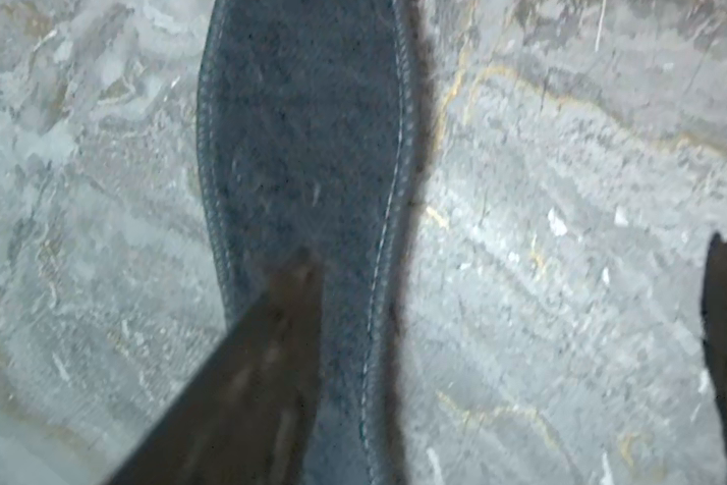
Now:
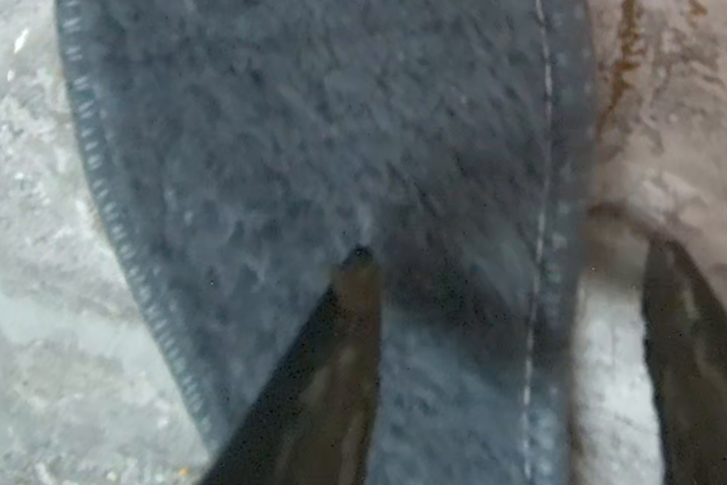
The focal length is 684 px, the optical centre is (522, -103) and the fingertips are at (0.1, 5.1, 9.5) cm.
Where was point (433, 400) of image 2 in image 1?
[332, 283]
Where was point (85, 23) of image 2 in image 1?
[212, 78]
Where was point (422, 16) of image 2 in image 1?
[354, 99]
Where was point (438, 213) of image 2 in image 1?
[348, 190]
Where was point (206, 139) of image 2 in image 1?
[254, 140]
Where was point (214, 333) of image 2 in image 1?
[239, 236]
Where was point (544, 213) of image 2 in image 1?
[391, 195]
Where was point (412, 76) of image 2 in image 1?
[347, 125]
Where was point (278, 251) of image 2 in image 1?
[276, 199]
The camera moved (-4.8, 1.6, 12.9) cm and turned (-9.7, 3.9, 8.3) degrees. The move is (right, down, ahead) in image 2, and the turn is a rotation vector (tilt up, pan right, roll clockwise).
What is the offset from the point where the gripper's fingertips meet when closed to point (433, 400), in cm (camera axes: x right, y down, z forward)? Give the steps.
In image 1: (332, 283)
Lens distortion: small
Corrected for the turn = (332, 283) rotated by (9.7, -3.9, -8.3) degrees = (345, 172)
Parallax in y = 172 - 400 = -228 px
Pixels from centre = 172 - (-103) = 275 px
Depth = (focal length · move down - pixels from centre · move ahead) / parallax = (684 · 1.6 - 275 · 12.9) / (-228) = (1094.4 - 3547.5) / (-228) = -2453.1 / (-228) = 10.8 cm
Right of the camera ≈ -1.4 cm
Down from the camera ≈ 7.4 cm
From the fingertips = (right, down, depth) - fingertips = (-1.4, 7.4, 10.8) - (0.1, 5.1, 9.5) = (-1.5, 2.3, 1.3) cm
Between the fingers? no
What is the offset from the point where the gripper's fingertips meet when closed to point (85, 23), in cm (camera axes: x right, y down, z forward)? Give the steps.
In image 1: (212, 78)
Lens distortion: small
Corrected for the turn = (212, 78) rotated by (9.7, -3.9, -8.3) degrees = (188, 8)
Parallax in x = 188 - 85 = 103 px
Pixels from centre = 188 - 522 = -334 px
Depth = (focal length · move right - pixels from centre · move ahead) / parallax = (684 · (-4.8) - (-334) · 12.9) / 103 = (-3283.2 - (-4308.6)) / 103 = 1025.4 / 103 = 10.0 cm
Right of the camera = (x - centre x) · depth / focal length = (85 - 522) · 10.0 / 684 = -6.4 cm
Down from the camera = (y - centre y) · depth / focal length = (23 - (-103)) · 10.0 / 684 = 1.8 cm
From the fingertips = (right, down, depth) - fingertips = (-6.4, 1.8, 10.0) - (0.1, 5.1, 9.5) = (-6.5, -3.3, 0.5) cm
Between the fingers? no
